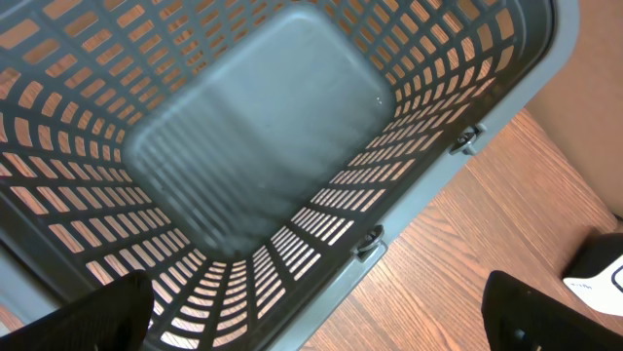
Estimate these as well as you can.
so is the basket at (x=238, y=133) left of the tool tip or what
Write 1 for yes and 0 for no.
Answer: 1
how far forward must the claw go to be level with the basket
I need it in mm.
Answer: 359 mm
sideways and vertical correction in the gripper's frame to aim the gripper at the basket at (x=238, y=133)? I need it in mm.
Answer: left by 104 mm, down by 70 mm
